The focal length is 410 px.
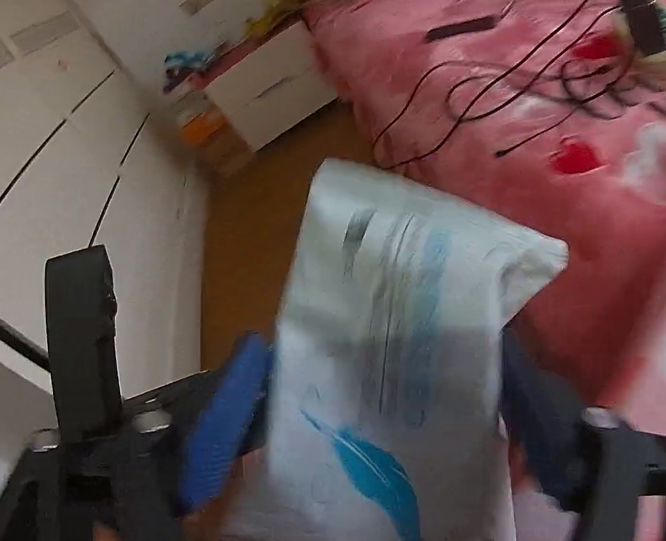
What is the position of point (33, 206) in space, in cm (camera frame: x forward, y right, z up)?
(89.8, -83.6, 15.0)

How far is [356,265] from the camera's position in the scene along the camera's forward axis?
0.122 meters

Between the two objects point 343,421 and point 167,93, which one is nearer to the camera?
point 343,421

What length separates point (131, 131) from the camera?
5.204 feet

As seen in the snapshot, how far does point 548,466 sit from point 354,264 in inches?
3.06

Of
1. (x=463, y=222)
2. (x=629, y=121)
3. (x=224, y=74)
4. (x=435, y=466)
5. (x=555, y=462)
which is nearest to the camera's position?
(x=555, y=462)

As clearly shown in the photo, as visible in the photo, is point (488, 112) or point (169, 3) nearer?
point (488, 112)

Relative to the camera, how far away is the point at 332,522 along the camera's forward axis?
0.321 feet

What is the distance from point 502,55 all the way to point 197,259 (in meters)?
1.374

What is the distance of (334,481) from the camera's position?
0.101m

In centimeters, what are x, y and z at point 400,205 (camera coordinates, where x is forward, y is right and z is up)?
(12.6, 2.1, 2.0)

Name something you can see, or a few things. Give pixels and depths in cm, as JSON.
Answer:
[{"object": "white nightstand", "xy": [273, 79], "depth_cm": 158.3}, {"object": "power strip", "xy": [657, 39], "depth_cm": 29.7}]

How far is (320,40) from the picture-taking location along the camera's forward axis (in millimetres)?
1289

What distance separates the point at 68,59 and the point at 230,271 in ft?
3.876

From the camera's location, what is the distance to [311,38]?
4.821 ft

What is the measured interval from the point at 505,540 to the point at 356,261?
0.308ft

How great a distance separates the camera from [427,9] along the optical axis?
0.795m

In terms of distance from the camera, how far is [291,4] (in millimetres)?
1489
